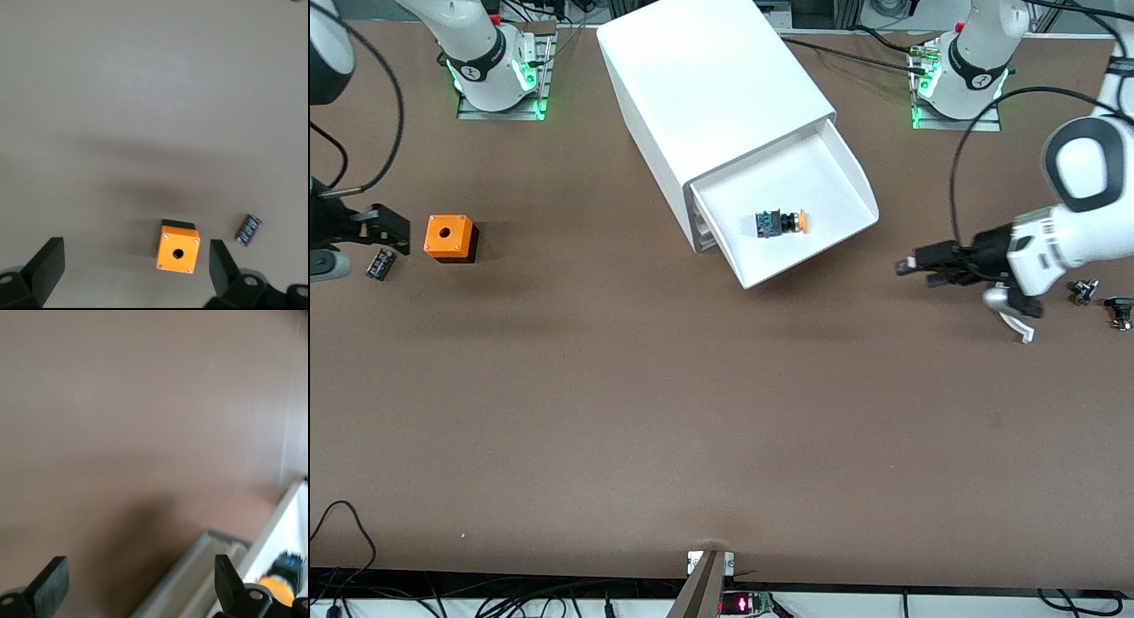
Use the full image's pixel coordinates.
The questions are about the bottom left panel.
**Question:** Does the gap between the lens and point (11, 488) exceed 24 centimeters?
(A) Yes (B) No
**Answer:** (A)

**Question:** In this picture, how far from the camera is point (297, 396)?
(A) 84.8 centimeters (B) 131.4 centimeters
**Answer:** (A)

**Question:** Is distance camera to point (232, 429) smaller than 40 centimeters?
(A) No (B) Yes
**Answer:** (A)

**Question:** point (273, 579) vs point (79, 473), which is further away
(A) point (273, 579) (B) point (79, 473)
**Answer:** (B)

